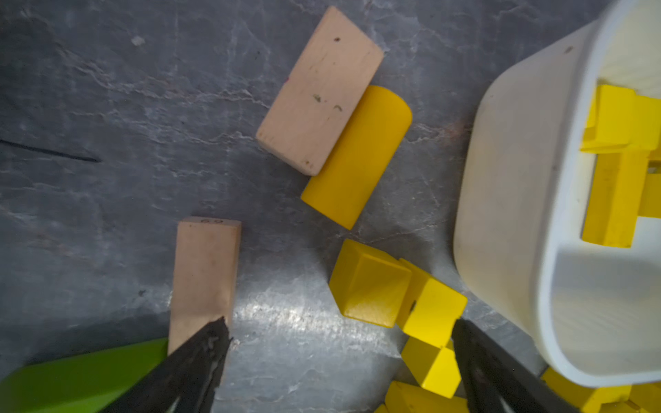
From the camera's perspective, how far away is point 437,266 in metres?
0.155

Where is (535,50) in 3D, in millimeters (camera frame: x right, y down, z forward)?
(137, -97, 157)

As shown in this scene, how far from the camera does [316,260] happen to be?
13.4 cm

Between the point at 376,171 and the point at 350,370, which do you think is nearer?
the point at 376,171

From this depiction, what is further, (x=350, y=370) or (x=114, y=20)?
(x=350, y=370)

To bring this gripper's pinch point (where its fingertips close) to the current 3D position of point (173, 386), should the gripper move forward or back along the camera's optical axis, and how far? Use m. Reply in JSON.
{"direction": "back", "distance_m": 0.028}

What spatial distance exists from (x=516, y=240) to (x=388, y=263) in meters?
0.057

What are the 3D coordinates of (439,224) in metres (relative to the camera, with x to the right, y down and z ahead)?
(0.070, 0.013, 0.152)

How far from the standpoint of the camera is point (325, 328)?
14.0cm

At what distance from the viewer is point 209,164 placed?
0.115 metres

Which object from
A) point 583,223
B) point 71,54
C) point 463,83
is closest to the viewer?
point 71,54

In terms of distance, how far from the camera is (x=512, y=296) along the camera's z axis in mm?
105

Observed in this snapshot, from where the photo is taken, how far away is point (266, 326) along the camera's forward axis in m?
0.131

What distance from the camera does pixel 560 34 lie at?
0.527 ft

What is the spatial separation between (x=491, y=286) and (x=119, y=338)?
186 millimetres

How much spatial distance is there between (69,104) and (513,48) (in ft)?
0.796

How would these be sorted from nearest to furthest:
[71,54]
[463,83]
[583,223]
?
1. [71,54]
2. [463,83]
3. [583,223]

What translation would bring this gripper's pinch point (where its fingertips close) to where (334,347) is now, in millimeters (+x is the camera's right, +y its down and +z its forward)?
(1, 32, 47)

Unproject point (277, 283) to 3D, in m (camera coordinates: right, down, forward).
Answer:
(-0.031, 0.042, 0.130)

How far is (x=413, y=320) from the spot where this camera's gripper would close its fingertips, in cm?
4.7

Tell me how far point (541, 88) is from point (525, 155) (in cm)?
2.9

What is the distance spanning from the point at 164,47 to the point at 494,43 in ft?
0.614

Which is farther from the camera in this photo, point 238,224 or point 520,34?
point 520,34

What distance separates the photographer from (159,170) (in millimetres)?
110

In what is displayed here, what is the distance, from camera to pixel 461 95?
0.146m

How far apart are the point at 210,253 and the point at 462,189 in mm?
145

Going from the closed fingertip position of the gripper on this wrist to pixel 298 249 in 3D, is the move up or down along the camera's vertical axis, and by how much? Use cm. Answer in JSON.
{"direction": "up", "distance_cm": 2.6}
